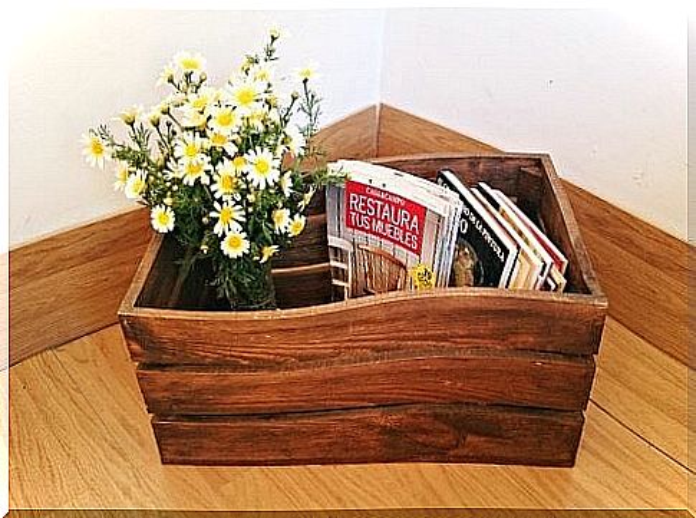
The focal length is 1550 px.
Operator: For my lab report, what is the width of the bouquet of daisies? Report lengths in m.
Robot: 0.27
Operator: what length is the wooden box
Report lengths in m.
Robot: 0.48
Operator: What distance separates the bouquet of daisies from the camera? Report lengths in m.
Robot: 1.55
